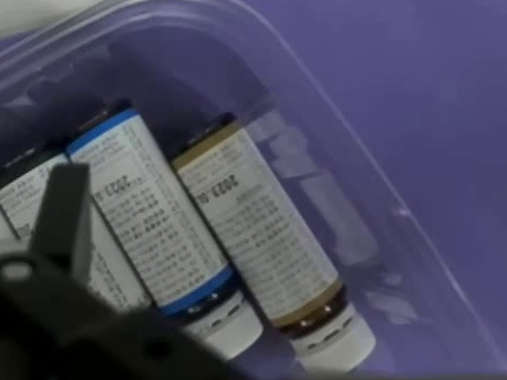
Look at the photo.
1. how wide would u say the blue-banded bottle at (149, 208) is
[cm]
About 2.4 cm across.
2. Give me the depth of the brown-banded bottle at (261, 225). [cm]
The depth is 22.6 cm.
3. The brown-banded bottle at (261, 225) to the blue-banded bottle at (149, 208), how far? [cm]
approx 3.1 cm
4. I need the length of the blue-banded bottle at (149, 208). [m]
I'd say 0.075 m.
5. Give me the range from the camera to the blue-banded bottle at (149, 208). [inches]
Around 8.9 in.
